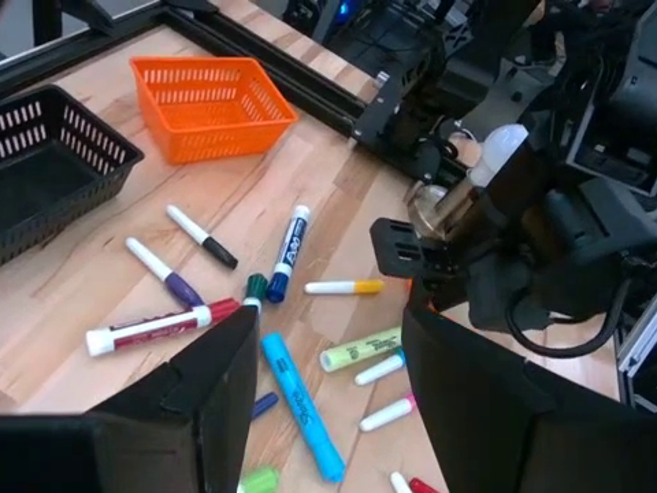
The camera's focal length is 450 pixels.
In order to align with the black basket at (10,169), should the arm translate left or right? From what I can see, left.
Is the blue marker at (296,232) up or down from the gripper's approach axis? In the gripper's own frame, the vertical direction toward the blue marker at (296,232) is down.
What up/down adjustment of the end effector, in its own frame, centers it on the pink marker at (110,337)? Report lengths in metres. The up/down move of the end effector in its own frame that lines it up with the pink marker at (110,337) is 0.114 m down.
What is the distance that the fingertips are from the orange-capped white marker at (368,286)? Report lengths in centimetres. 34.4 cm away.
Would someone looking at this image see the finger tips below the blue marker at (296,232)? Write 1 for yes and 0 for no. 1.
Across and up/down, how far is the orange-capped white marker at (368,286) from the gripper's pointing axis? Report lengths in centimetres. Move the gripper 6.3 cm right and 13.1 cm down.
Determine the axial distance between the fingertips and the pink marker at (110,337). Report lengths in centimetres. Looks like 18.4 cm.
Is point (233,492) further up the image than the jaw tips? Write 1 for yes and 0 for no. 0.
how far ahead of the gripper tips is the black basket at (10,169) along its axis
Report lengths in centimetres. 29.5 cm or so.
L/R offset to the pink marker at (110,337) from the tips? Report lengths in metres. It comes to 0.145 m left.
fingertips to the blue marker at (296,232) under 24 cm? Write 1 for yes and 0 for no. 0
